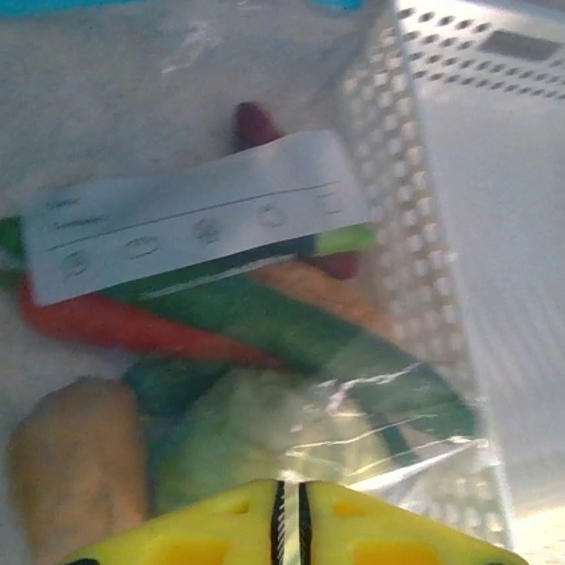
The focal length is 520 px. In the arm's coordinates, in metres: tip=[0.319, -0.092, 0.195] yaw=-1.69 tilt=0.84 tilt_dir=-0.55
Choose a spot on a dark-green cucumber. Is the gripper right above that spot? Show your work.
Dark-green cucumber: at (285, 326)
Where the gripper would land: (161, 482)
Gap right in the picture ≈ 0.045 m
Gap up in the picture ≈ 0.065 m
Picture right, in the arm's axes = (cos(yaw), sin(yaw)) = (cos(-1.69), sin(-1.69)) = (-0.119, -0.993)
Picture up, in the arm's axes = (-sin(yaw), cos(yaw)) = (0.993, -0.119)
Move = gap right × picture right + gap up × picture up = 0.045 × (-0.119, -0.993) + 0.065 × (0.993, -0.119) = (0.059, -0.052) m
Target = tip + move = (0.319, -0.092) + (0.059, -0.052) = (0.378, -0.144) m
Length of the move = √(0.059² + (-0.052)²) = 0.079 m
Lined up (within 0.02 m)? 0.079 ≥ 0.02, so no
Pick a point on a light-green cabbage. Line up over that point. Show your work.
Light-green cabbage: at (245, 439)
Where the gripper would land: (161, 482)
Gap right in the picture ≈ 0.025 m
Gap up in the picture ≈ 0.017 m
Picture right, in the arm's axes = (cos(yaw), sin(yaw)) = (cos(-1.69), sin(-1.69)) = (-0.119, -0.993)
Picture up, in the arm's axes = (-sin(yaw), cos(yaw)) = (0.993, -0.119)
Move = gap right × picture right + gap up × picture up = 0.025 × (-0.119, -0.993) + 0.017 × (0.993, -0.119) = (0.014, -0.027) m
Target = tip + move = (0.319, -0.092) + (0.014, -0.027) = (0.333, -0.119) m
Length of the move = √(0.014² + (-0.027)²) = 0.030 m
Lined up before the move (within 0.02 m)? 0.030 ≥ 0.02, so no
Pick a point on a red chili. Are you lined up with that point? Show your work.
Red chili: at (125, 326)
Where the gripper would land: (161, 482)
Gap right in the picture ≈ -0.018 m
Gap up in the picture ≈ 0.064 m
Picture right, in the arm's axes = (cos(yaw), sin(yaw)) = (cos(-1.69), sin(-1.69)) = (-0.119, -0.993)
Picture up, in the arm's axes = (-sin(yaw), cos(yaw)) = (0.993, -0.119)
Move = gap right × picture right + gap up × picture up = -0.018 × (-0.119, -0.993) + 0.064 × (0.993, -0.119) = (0.066, 0.010) m
Target = tip + move = (0.319, -0.092) + (0.066, 0.010) = (0.385, -0.082) m
Length of the move = √(0.066² + 0.010²) = 0.067 m
Lined up (within 0.02 m)? 0.067 ≥ 0.02, so no
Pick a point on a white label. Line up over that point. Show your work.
White label: at (198, 220)
Where the gripper would land: (161, 482)
Gap right in the picture ≈ 0.004 m
Gap up in the picture ≈ 0.103 m
Picture right, in the arm's axes = (cos(yaw), sin(yaw)) = (cos(-1.69), sin(-1.69)) = (-0.119, -0.993)
Picture up, in the arm's axes = (-sin(yaw), cos(yaw)) = (0.993, -0.119)
Move = gap right × picture right + gap up × picture up = 0.004 × (-0.119, -0.993) + 0.103 × (0.993, -0.119) = (0.102, -0.016) m
Target = tip + move = (0.319, -0.092) + (0.102, -0.016) = (0.421, -0.108) m
Length of the move = √(0.102² + (-0.016)²) = 0.103 m
Lined up before the move (within 0.02 m)? 0.103 ≥ 0.02, so no
